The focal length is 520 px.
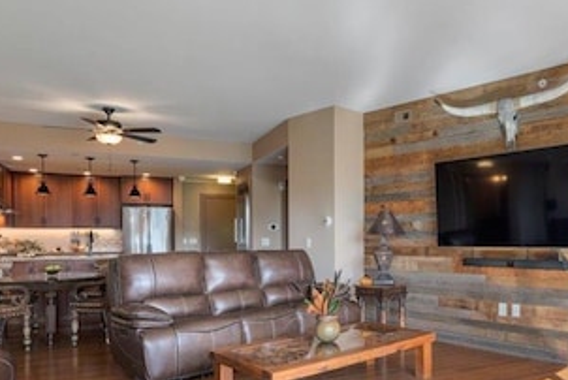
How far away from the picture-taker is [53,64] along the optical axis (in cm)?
495

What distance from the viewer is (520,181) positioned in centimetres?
446

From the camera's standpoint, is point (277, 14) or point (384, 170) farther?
point (384, 170)

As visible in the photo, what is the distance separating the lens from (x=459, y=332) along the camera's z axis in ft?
16.3

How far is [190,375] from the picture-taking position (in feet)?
13.4

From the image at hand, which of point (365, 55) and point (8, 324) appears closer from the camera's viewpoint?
point (365, 55)

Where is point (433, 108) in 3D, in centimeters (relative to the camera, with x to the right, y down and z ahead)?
(160, -86, 543)

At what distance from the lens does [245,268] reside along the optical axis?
5.01 meters

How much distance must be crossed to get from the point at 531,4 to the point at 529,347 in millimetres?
2876

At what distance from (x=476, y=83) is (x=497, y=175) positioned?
0.97m

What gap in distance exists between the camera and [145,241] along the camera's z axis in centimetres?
1013

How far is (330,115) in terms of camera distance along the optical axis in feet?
19.9

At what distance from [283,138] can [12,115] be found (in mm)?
3156

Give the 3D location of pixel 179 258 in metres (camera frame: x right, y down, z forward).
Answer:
(-0.86, 0.61, 4.71)

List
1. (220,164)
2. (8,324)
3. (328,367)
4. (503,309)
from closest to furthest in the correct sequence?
(328,367), (503,309), (8,324), (220,164)

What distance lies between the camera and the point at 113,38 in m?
4.26

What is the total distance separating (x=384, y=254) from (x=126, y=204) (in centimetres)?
602

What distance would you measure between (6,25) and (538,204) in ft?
14.0

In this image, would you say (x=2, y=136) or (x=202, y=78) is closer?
(x=202, y=78)

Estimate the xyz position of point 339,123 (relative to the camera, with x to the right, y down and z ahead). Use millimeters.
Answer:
(674, -742, 6033)

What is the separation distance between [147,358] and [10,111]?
413cm

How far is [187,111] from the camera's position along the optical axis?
21.3 ft

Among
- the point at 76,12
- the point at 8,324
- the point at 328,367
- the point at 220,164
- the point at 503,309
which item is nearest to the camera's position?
the point at 328,367
